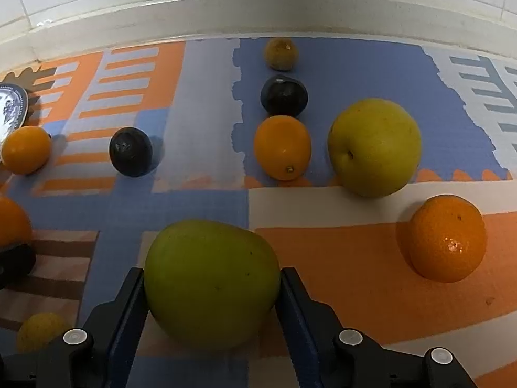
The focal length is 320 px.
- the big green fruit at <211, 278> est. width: 0.04m
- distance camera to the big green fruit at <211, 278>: 0.09m
